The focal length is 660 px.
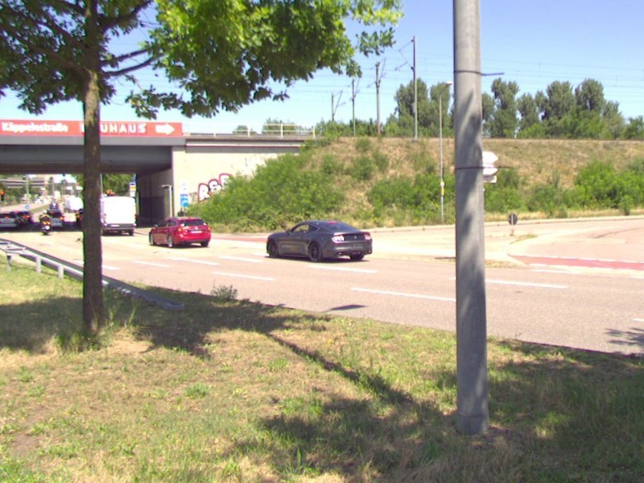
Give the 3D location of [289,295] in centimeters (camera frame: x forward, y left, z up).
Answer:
(1335, 63, -104)

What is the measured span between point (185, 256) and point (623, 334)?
21.7 m

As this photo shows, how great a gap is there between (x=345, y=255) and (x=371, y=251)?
1051mm

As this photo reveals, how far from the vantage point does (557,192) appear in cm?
4855

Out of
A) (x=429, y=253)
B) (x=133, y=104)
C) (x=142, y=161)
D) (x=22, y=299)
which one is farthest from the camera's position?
(x=142, y=161)

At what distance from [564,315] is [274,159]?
144ft

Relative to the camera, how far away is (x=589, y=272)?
1794cm

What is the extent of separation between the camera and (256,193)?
45.8 metres

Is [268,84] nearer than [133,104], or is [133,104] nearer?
[133,104]

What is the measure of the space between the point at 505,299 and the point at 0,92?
8.77 metres

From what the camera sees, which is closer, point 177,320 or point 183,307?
point 177,320

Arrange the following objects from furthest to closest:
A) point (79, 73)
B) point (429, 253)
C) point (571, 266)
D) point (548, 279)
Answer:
point (429, 253) > point (571, 266) > point (548, 279) > point (79, 73)

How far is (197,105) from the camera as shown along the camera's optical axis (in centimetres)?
678

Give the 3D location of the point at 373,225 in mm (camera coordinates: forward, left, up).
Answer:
(42279, -3341, 997)

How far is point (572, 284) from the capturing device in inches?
577

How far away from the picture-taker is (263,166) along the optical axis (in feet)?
172

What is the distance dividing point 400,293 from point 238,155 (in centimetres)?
4025

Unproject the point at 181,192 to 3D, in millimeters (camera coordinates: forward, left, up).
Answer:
(50154, 10270, 3543)

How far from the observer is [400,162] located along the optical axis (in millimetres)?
50552

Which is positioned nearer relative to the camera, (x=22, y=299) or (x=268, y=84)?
(x=268, y=84)

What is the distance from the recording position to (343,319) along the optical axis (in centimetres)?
892

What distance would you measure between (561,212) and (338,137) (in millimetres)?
25701

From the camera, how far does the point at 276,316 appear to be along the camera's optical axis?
9300mm
